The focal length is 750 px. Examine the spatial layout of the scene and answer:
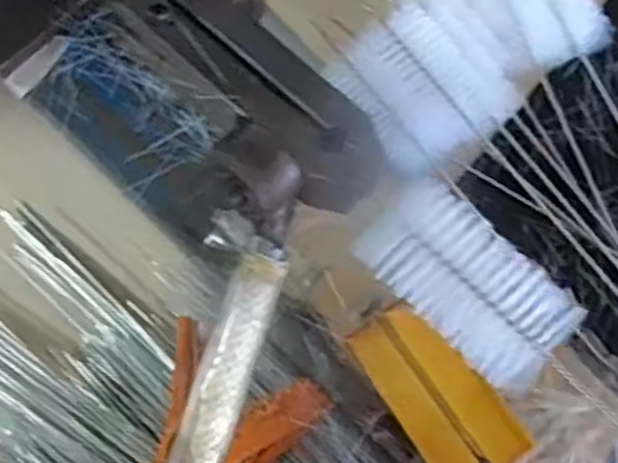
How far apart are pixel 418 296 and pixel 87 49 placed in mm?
242

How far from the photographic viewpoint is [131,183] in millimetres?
389

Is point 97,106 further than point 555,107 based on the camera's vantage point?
No

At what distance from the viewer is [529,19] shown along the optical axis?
0.44 m

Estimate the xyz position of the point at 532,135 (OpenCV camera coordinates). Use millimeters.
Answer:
(128, -56, 435)

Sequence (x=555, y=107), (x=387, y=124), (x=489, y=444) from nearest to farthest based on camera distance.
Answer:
(x=489, y=444), (x=387, y=124), (x=555, y=107)

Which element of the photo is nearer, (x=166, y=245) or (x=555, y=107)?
(x=166, y=245)

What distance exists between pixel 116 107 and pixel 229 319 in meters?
0.18

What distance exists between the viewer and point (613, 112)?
0.45m

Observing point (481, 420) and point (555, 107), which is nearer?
point (481, 420)

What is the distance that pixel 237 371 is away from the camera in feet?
0.88

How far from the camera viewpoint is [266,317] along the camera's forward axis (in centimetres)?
26.8

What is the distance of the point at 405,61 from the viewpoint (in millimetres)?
391

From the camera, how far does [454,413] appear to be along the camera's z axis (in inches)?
13.80

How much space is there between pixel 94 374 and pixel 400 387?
14.9 centimetres

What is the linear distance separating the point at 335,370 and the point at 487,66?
187 millimetres

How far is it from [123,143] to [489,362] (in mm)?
225

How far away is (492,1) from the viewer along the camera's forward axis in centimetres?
43.5

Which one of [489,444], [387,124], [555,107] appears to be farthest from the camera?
[555,107]

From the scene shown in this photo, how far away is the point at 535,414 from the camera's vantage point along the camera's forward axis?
35.2 centimetres

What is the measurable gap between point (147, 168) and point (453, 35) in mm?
179

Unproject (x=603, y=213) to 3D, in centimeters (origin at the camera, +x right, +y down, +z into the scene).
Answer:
(16.1, -1.1, 42.2)

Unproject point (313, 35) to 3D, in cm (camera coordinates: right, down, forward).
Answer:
(0.3, -10.7, 40.3)
